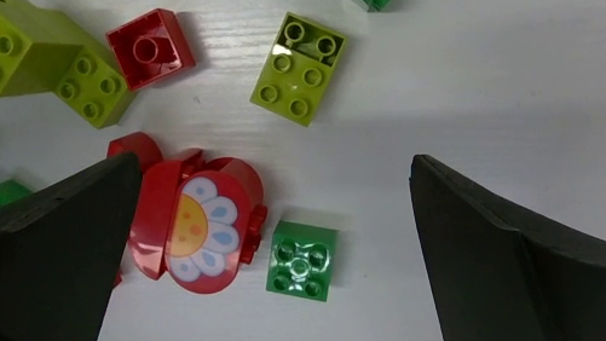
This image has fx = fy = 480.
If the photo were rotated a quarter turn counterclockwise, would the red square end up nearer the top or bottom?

bottom

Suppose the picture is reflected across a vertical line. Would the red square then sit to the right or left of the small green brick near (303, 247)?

right

